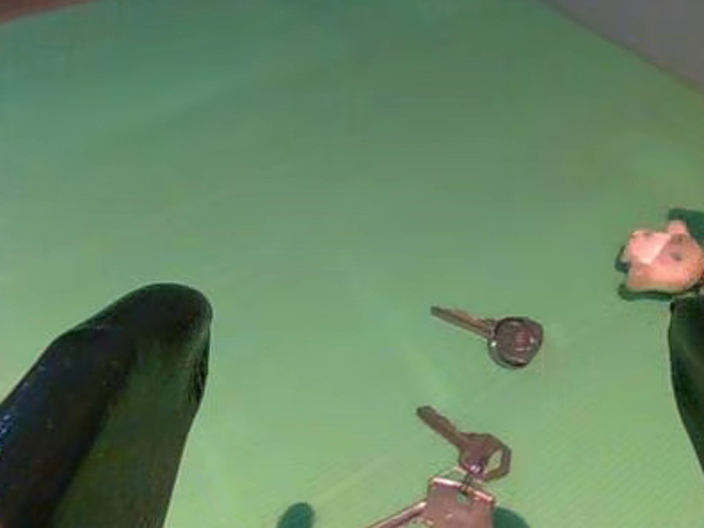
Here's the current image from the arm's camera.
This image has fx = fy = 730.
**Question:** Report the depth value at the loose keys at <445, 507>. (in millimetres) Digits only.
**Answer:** 280

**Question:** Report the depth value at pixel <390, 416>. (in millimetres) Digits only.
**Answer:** 308

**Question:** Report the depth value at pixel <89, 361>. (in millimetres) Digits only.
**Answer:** 73

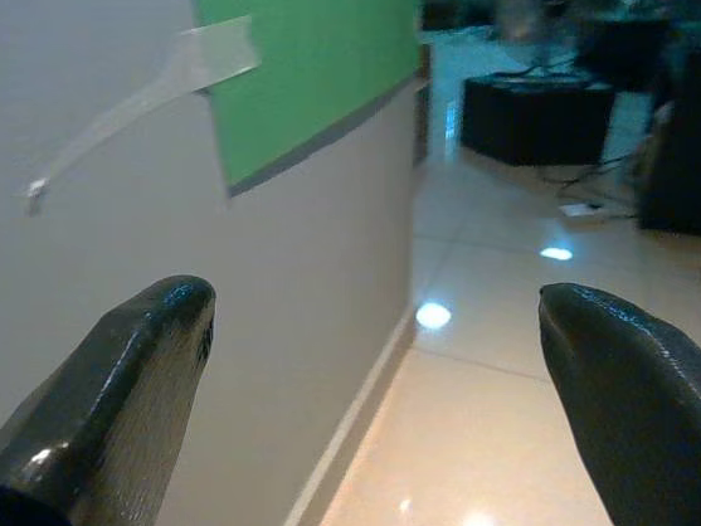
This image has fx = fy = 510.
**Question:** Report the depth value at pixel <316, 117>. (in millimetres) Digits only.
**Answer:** 600

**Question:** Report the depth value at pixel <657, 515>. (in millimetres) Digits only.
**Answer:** 68

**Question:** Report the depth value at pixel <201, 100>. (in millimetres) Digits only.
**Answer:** 421

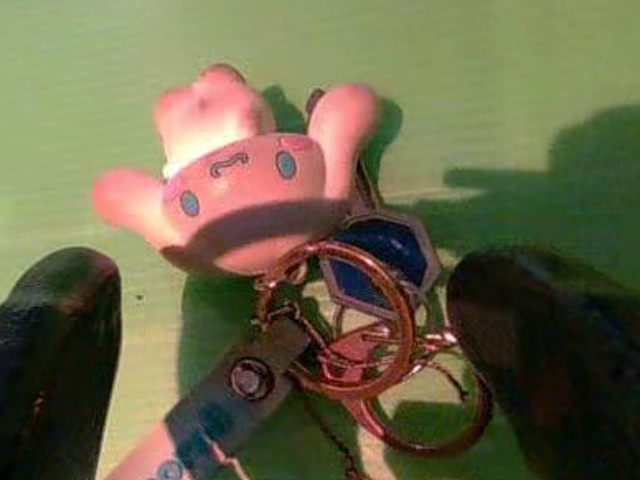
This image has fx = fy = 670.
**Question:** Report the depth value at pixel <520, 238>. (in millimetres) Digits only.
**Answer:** 127

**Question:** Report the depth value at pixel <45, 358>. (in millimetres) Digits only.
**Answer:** 68

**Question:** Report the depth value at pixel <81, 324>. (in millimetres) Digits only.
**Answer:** 77

